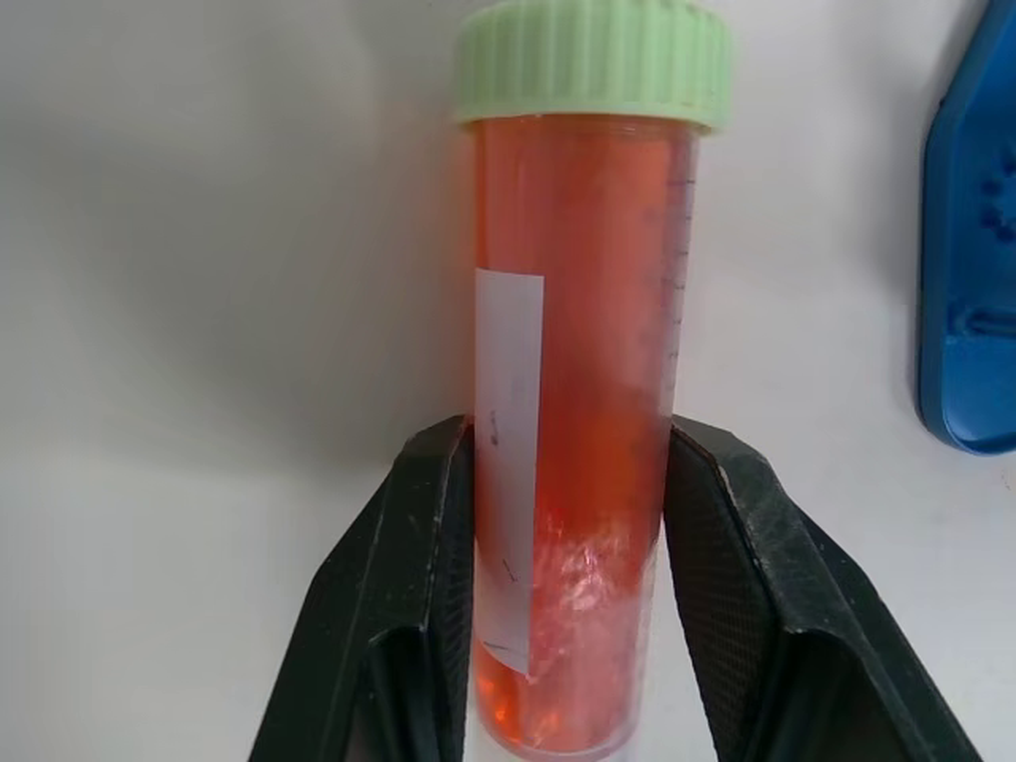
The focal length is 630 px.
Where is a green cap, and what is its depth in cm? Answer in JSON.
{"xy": [531, 56], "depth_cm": 6.9}
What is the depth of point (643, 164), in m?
0.074
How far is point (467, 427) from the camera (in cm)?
9.4
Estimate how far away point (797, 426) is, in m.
0.115
